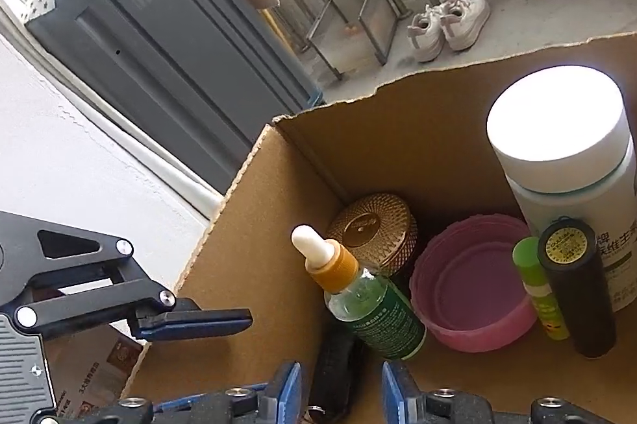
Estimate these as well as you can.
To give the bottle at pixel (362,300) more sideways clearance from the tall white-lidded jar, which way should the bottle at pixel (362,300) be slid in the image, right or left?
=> left
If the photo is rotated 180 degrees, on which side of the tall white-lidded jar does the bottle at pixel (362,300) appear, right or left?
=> right
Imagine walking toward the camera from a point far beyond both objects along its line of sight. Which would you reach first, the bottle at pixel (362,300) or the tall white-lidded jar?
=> the bottle
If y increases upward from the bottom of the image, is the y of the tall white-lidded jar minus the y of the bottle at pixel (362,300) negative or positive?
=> positive
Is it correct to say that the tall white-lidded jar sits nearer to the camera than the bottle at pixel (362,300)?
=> yes
